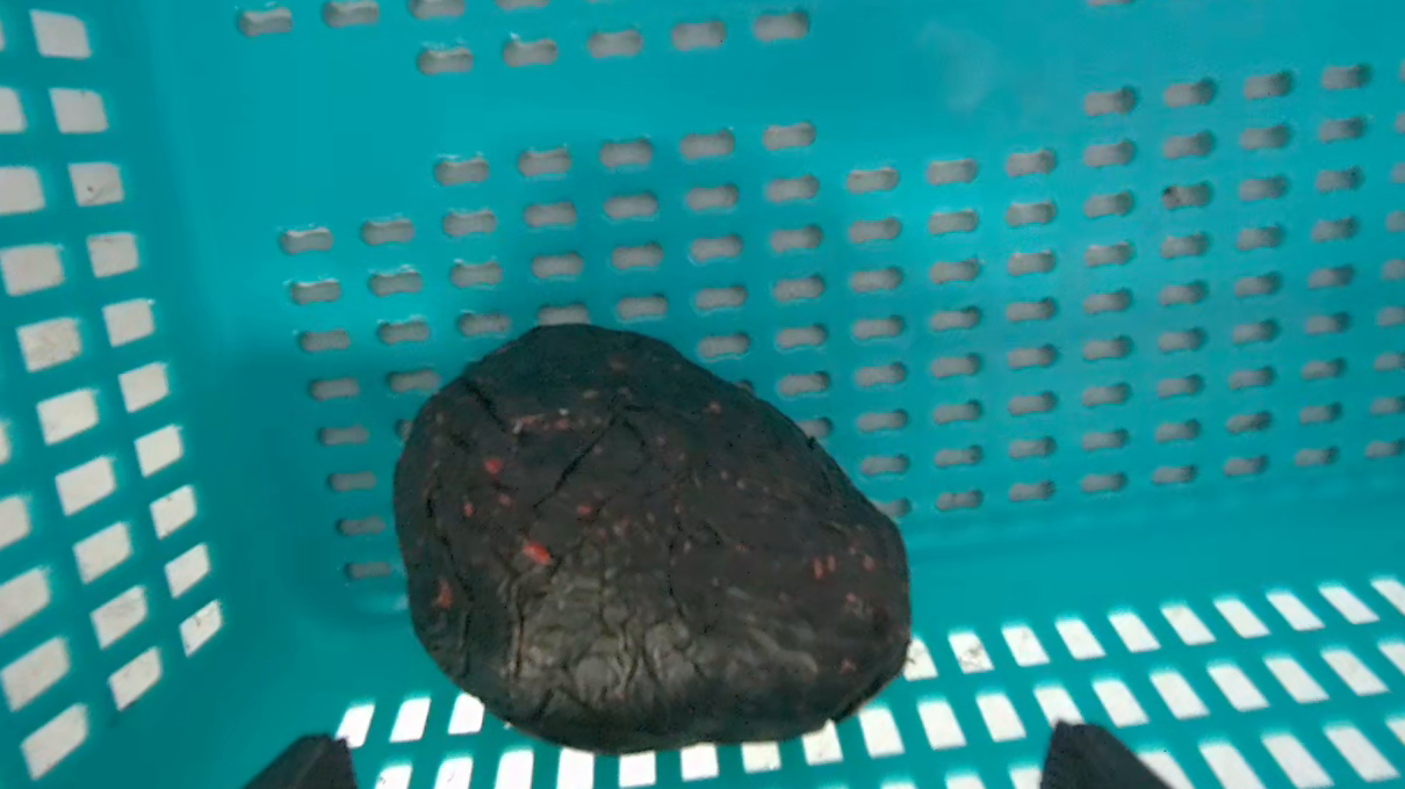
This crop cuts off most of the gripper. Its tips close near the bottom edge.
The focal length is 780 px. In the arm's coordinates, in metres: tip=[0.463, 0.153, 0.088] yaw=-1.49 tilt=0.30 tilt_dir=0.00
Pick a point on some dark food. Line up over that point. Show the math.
Dark food: at (655, 565)
Spot straight below the gripper: (680, 673)
Gap right in the image ≈ -0.004 m
Gap up in the image ≈ 0.015 m
Image right, in the arm's axes = (cos(yaw), sin(yaw)) = (cos(-1.49), sin(-1.49)) = (0.081, -0.997)
Image up, in the arm's axes = (-sin(yaw), cos(yaw)) = (0.997, 0.081)
Move = gap right * image right + gap up * image up = -0.004 * (0.081, -0.997) + 0.015 * (0.997, 0.081) = (0.015, 0.005) m
Goal = tip + move = (0.463, 0.153) + (0.015, 0.005) = (0.478, 0.158) m
Distance to move = sqrt(0.015^2 + 0.005^2) = 0.016 m
Lined up before moving (within 0.02 m)? 0.016 < 0.02, so yes
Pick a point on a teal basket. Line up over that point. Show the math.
Teal basket: at (1159, 67)
Spot straight below the gripper: (680, 673)
Gap right in the image ≈ 0.090 m
Gap up in the image ≈ 0.085 m
Image right, in the arm's axes = (cos(yaw), sin(yaw)) = (cos(-1.49), sin(-1.49)) = (0.081, -0.997)
Image up, in the arm's axes = (-sin(yaw), cos(yaw)) = (0.997, 0.081)
Move = gap right * image right + gap up * image up = 0.090 * (0.081, -0.997) + 0.085 * (0.997, 0.081) = (0.092, -0.083) m
Goal = tip + move = (0.463, 0.153) + (0.092, -0.083) = (0.555, 0.070) m
Distance to move = sqrt(0.092^2 + (-0.083)^2) = 0.124 m
Lined up before moving (within 0.02 m)? 0.124 >= 0.02, so no
